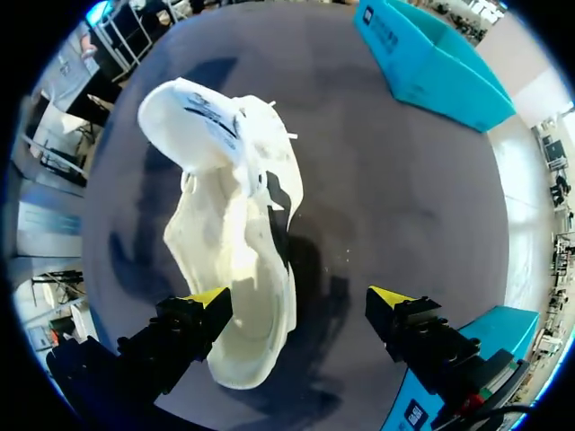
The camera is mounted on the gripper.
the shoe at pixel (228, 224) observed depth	19 centimetres
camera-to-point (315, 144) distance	23 centimetres
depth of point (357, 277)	21 centimetres
